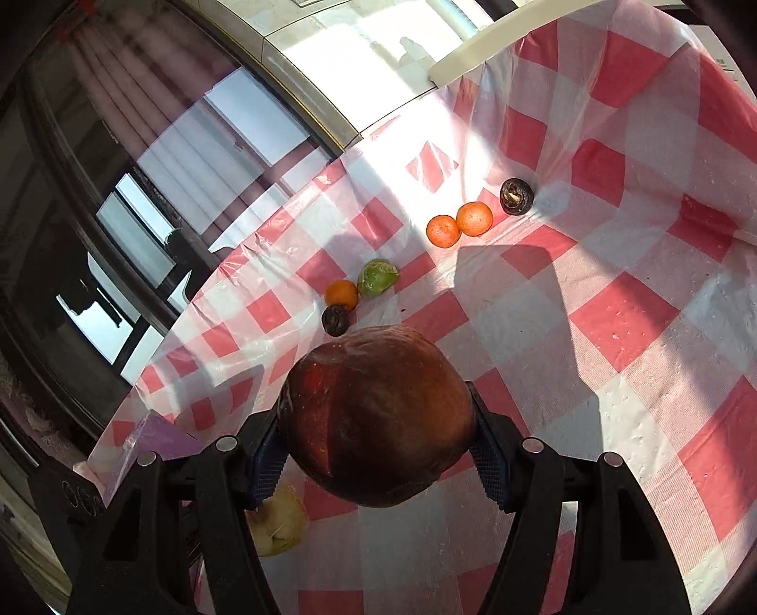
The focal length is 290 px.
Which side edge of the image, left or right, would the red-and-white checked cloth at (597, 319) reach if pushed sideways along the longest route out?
left

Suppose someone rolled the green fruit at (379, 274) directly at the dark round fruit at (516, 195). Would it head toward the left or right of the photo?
right

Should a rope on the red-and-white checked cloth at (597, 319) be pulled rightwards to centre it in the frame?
no

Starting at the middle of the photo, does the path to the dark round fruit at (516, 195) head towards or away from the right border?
towards

